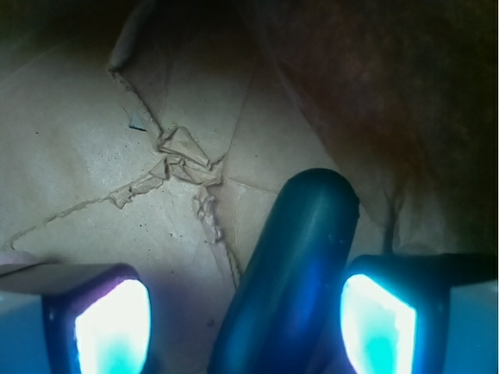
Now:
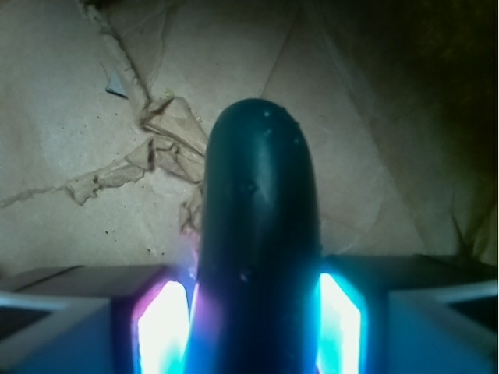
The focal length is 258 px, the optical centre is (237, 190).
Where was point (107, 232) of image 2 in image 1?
[141, 225]
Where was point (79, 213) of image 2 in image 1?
[120, 214]
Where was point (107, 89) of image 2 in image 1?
[130, 126]
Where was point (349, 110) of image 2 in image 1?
[301, 122]
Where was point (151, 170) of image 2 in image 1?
[167, 178]
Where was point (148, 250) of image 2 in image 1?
[171, 234]
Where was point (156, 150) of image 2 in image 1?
[169, 165]
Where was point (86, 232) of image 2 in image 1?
[126, 227]
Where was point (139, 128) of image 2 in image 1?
[156, 151]
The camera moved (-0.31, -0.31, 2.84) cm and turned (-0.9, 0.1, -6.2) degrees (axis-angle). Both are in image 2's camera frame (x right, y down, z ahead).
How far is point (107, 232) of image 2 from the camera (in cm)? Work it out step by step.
Same point in image 1: (141, 225)
Lens distortion: small
With the camera's turn undone = (141, 225) rotated by (0.9, -0.1, 6.2) degrees = (138, 210)
Parallax in x = 138 − 107 = 31 px
Pixels from centre = 138 − 237 = -99 px
Depth = (focal length × move right − pixels from centre × move ahead) ÷ parallax = (258 × (-0.31) − (-99) × 2.84) ÷ 31 = (-79.98 − (-281.16)) ÷ 31 = 201.18 ÷ 31 = 6.5 cm
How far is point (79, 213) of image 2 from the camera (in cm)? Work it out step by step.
Same point in image 1: (120, 214)
Lens distortion: small
With the camera's turn undone = (120, 214) rotated by (0.9, -0.1, 6.2) degrees = (118, 197)
Parallax in x = 118 − 79 = 39 px
Pixels from centre = 118 − 237 = -119 px
Depth = (focal length × move right − pixels from centre × move ahead) ÷ parallax = (258 × (-0.31) − (-119) × 2.84) ÷ 39 = (-79.98 − (-337.96)) ÷ 39 = 257.98 ÷ 39 = 6.6 cm
